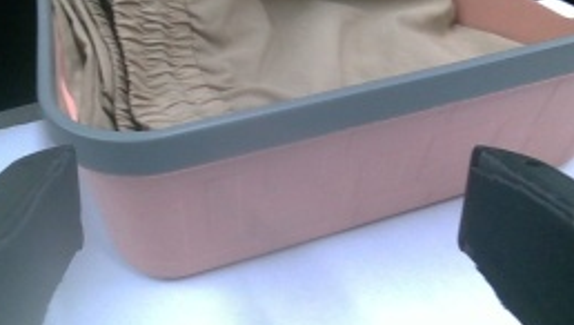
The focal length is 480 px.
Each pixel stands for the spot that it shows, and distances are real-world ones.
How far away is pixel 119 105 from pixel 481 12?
0.758ft

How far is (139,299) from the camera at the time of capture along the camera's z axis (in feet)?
0.661

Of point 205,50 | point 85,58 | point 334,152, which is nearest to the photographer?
point 334,152

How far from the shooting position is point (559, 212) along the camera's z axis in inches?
3.13

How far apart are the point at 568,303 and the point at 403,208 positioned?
15.3 cm

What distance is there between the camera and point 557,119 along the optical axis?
0.224 metres

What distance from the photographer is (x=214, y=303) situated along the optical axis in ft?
0.664

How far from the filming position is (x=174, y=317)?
197mm

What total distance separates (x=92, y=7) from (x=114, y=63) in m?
0.035

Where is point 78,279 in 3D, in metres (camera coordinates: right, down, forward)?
(-0.092, 0.052, 0.206)

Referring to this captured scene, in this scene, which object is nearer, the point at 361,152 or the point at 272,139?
the point at 272,139

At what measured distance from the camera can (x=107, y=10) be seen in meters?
0.235

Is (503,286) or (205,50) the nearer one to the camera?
(503,286)

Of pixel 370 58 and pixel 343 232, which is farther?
pixel 370 58

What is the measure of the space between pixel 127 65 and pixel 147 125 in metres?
0.031

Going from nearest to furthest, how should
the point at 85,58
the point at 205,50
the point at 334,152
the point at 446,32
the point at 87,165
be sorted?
1. the point at 87,165
2. the point at 334,152
3. the point at 85,58
4. the point at 205,50
5. the point at 446,32

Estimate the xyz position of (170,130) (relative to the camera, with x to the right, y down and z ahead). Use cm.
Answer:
(-3.5, -1.0, 14.3)

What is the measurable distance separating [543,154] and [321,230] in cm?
11.4

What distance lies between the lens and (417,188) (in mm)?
223

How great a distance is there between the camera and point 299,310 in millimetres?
202

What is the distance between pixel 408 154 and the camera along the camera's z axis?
0.655 ft

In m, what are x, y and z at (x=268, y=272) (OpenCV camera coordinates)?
(-0.009, 0.048, 0.214)

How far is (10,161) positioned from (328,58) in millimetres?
188
